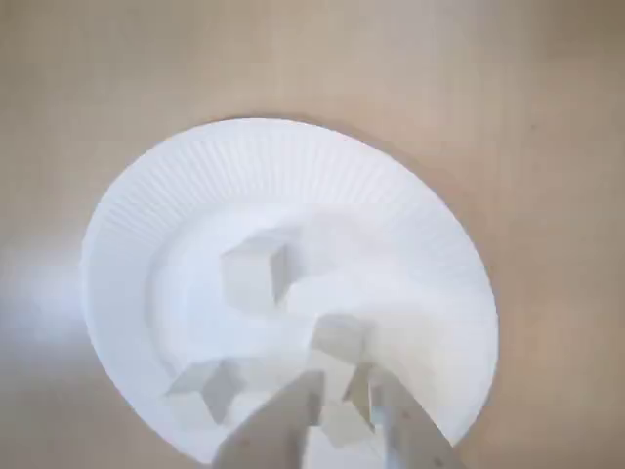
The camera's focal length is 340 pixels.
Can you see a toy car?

no

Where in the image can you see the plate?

(196, 166)

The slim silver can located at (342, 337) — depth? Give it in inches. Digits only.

no slim silver can visible

